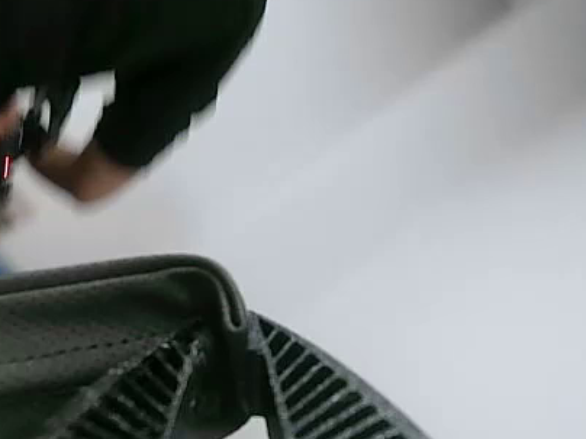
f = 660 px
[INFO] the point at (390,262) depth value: 124.0 cm
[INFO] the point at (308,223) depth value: 131.7 cm
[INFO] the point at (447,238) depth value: 121.7 cm
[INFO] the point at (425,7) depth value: 166.8 cm
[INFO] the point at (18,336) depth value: 13.8 cm
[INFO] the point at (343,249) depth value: 132.1 cm
